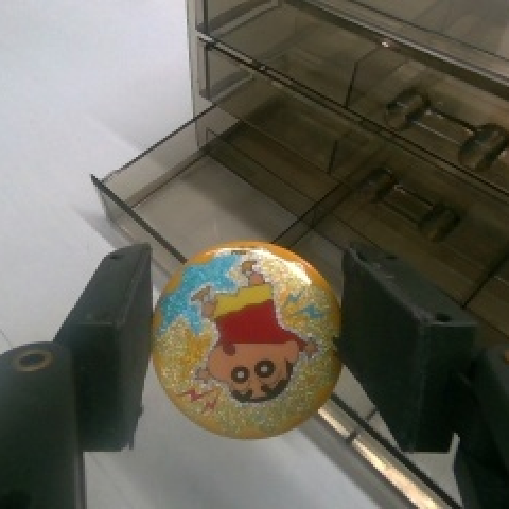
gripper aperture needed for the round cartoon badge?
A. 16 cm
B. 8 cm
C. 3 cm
C.
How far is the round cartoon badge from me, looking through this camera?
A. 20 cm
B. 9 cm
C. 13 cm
B.
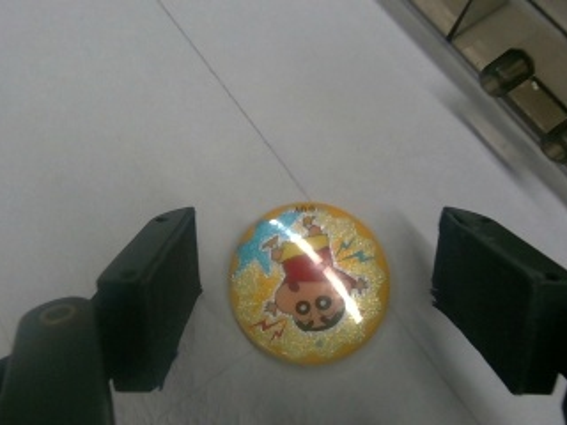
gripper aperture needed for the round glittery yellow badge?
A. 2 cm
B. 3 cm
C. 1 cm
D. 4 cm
D.
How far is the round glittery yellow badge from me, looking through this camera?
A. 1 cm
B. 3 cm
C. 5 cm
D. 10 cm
D.
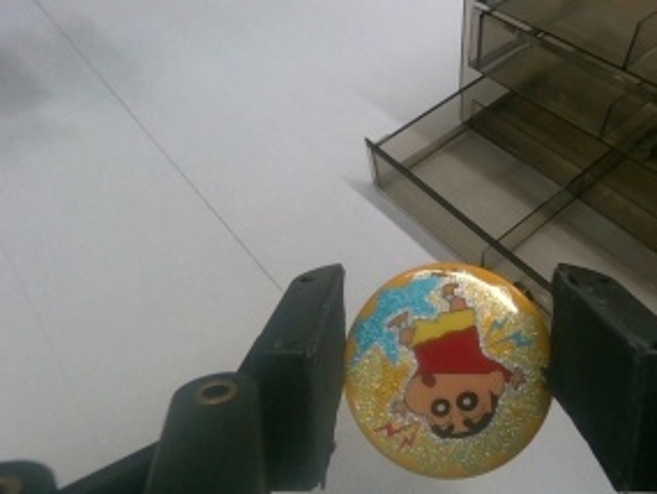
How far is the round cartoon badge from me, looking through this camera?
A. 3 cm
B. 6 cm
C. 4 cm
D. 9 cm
D.
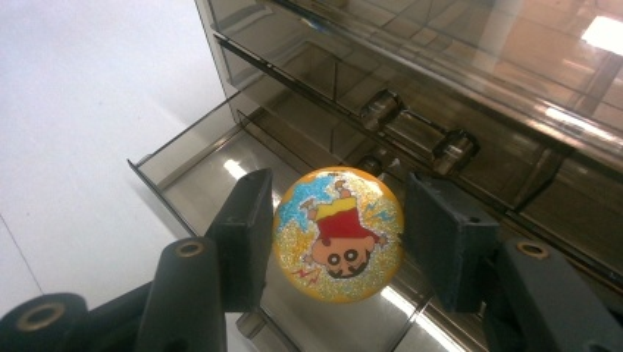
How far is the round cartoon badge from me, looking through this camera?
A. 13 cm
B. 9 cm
B.
